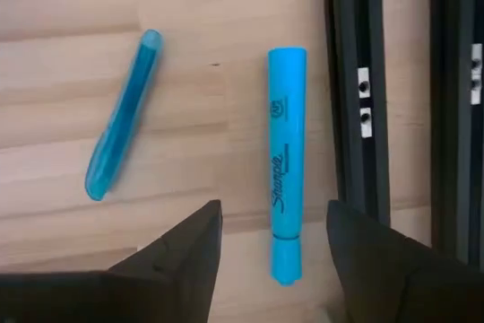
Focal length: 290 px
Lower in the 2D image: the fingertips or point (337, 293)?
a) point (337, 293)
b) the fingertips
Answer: a)
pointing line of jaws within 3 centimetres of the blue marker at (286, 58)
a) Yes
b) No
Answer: b)
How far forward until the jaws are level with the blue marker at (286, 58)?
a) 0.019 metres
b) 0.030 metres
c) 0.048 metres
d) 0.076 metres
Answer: c)
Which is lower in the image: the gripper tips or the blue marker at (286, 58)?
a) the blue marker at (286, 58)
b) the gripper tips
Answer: b)
